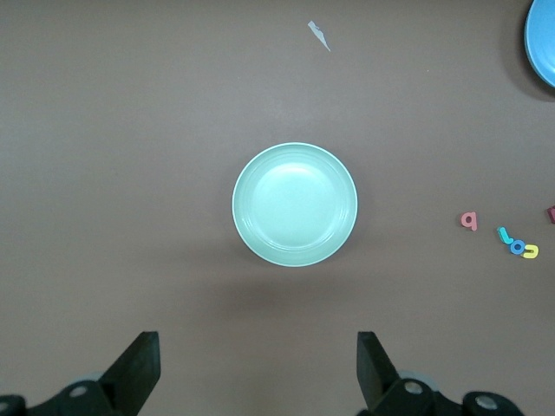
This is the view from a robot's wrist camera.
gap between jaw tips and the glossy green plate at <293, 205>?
Approximately 39.3 cm.

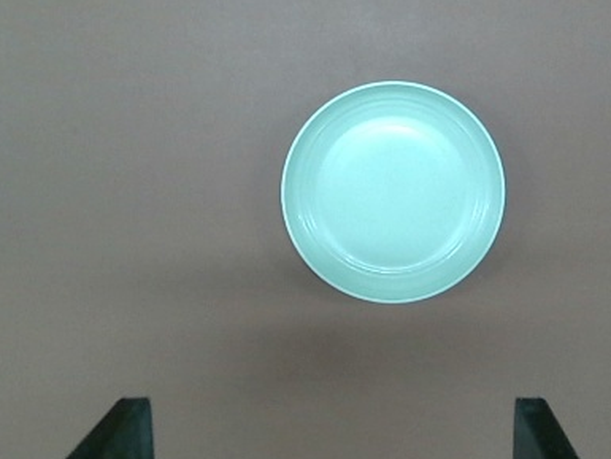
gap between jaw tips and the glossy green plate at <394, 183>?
Approximately 40.3 cm.

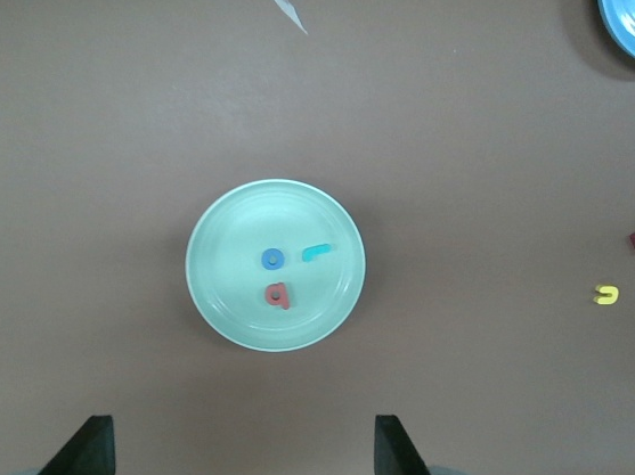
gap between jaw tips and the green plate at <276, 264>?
Approximately 34.5 cm.

